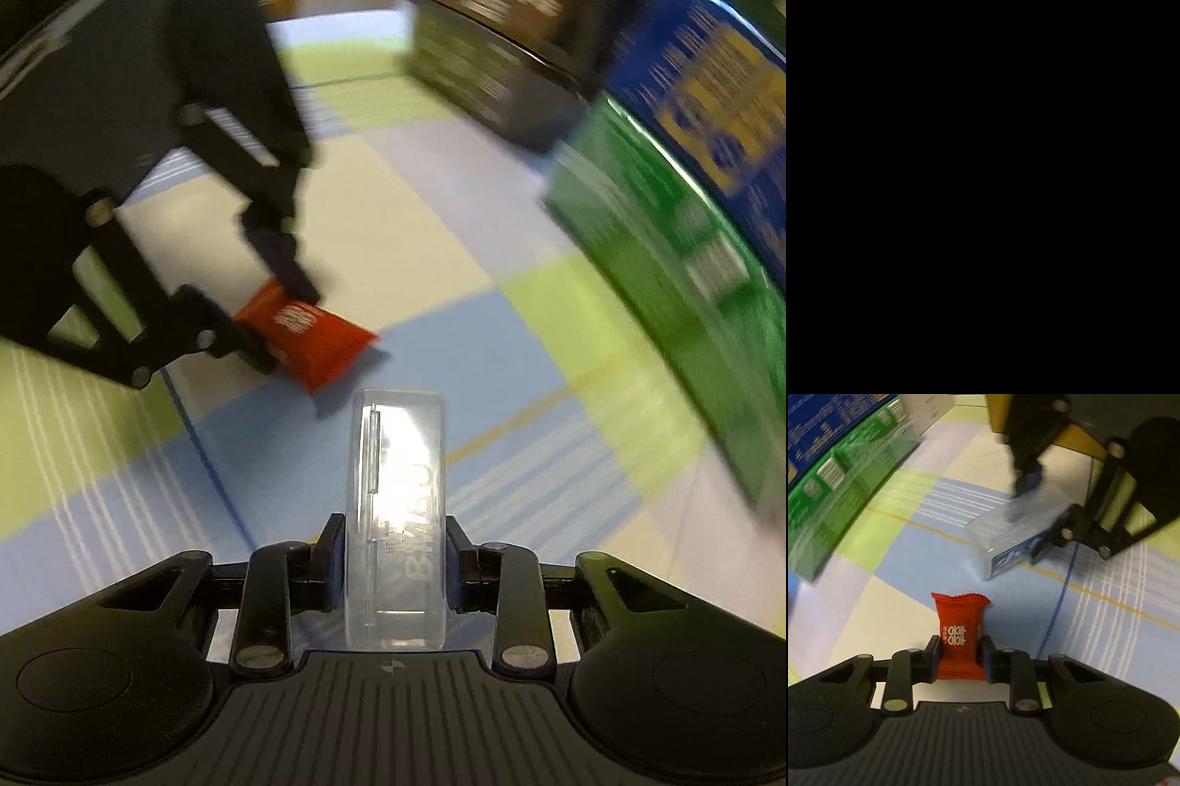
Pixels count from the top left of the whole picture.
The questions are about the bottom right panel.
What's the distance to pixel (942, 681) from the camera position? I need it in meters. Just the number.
0.162
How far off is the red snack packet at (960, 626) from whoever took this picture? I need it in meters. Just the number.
0.141
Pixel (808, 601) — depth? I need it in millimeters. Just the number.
201
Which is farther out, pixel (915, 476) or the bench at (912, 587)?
pixel (915, 476)
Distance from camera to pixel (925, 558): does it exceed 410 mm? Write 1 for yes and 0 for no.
0
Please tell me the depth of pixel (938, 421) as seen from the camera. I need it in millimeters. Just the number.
304
